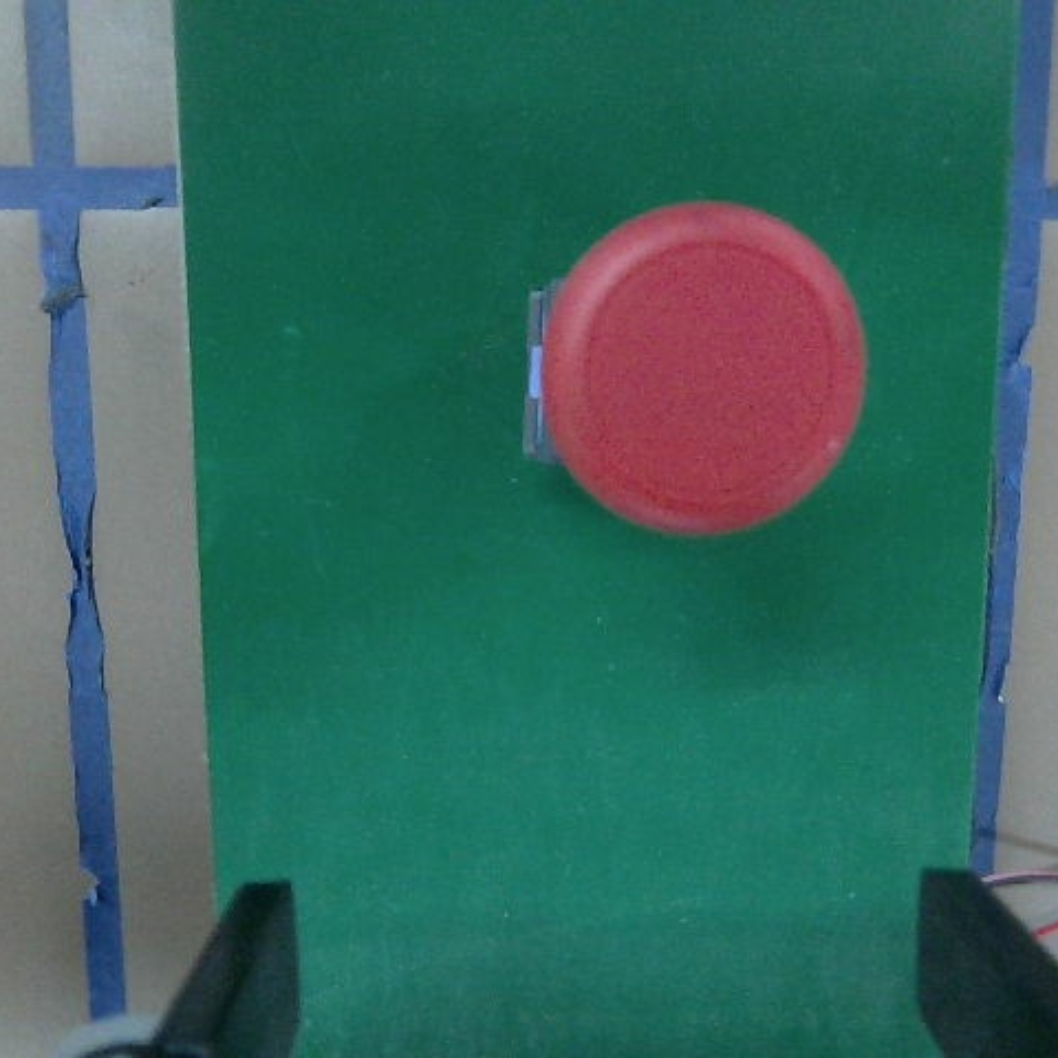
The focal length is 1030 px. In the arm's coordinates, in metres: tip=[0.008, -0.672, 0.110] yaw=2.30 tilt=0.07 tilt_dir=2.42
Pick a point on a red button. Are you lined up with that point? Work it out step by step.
Red button: pixel (704, 336)
Going straight down, the gripper lands at: (572, 807)
Offset right in the picture ≈ 0.016 m
Offset up in the picture ≈ 0.087 m
Picture right, in the arm's axes = (cos(yaw), sin(yaw)) = (cos(2.30), sin(2.30)) = (-0.666, 0.746)
Picture up, in the arm's axes = (-sin(yaw), cos(yaw)) = (-0.746, -0.666)
Move = offset right * picture right + offset up * picture up = 0.016 * (-0.666, 0.746) + 0.087 * (-0.746, -0.666) = (-0.076, -0.046) m
New position = tip + move = (0.008, -0.672) + (-0.076, -0.046) = (-0.068, -0.718) m
Length of the move = sqrt((-0.076)^2 + (-0.046)^2) = 0.089 m
Lined up (within 0.02 m)? 0.089 >= 0.02, so no
